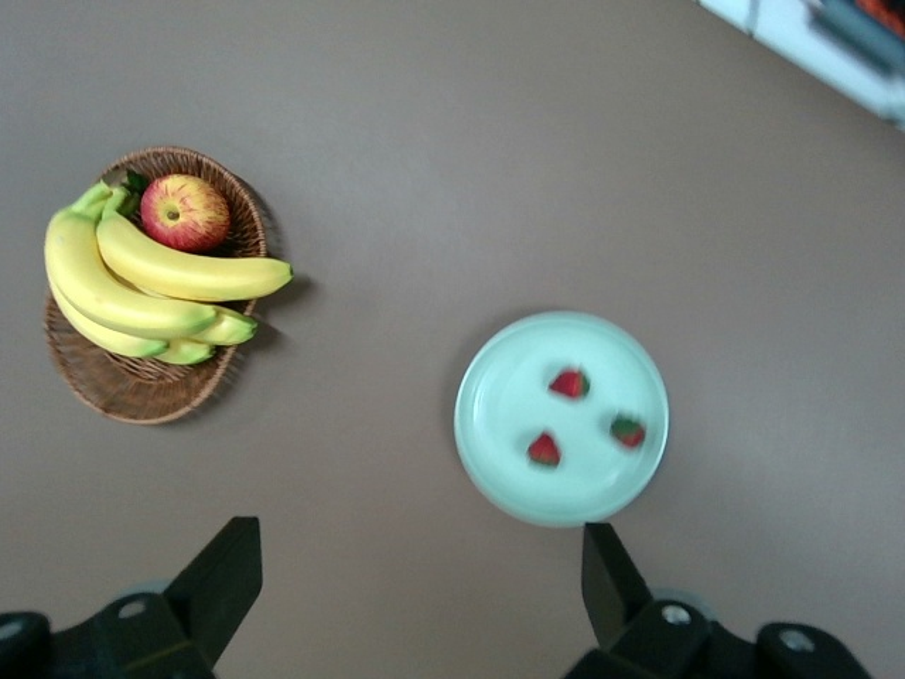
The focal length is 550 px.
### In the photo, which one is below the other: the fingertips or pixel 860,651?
pixel 860,651

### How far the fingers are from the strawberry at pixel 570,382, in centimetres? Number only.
37.4

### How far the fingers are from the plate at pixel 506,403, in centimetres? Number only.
37.8

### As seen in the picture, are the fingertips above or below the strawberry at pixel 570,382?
below

